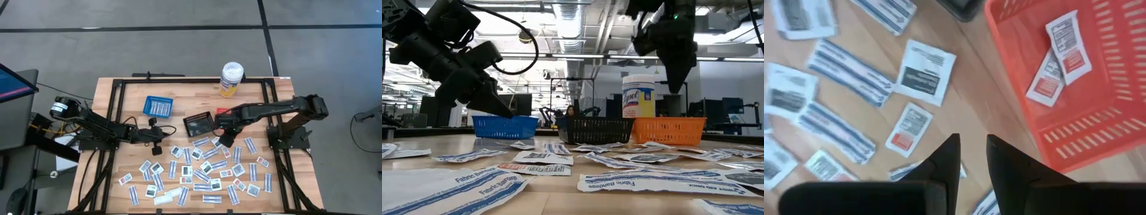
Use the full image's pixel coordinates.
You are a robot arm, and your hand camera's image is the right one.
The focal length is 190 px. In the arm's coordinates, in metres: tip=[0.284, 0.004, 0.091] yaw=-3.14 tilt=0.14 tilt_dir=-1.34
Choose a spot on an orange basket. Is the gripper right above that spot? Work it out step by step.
Orange basket: pixel (1098, 89)
Spot straight below the gripper: (968, 104)
Offset right in the picture: about 0.132 m
Offset up in the picture: about 0.018 m
Picture right, in the arm's axes = (cos(yaw), sin(yaw)) = (cos(-3.14), sin(-3.14)) = (-1.000, -0.002)
Picture up, in the arm's axes = (-sin(yaw), cos(yaw)) = (0.002, -1.000)
Move = offset right * picture right + offset up * picture up = 0.132 * (-1.000, -0.002) + 0.018 * (0.002, -1.000) = (-0.132, -0.018) m
Goal = tip + move = (0.284, 0.004) + (-0.132, -0.018) = (0.152, -0.014) m
Distance to move = sqrt((-0.132)^2 + (-0.018)^2) = 0.133 m
Lined up (within 0.02 m)? 0.133 >= 0.02, so no
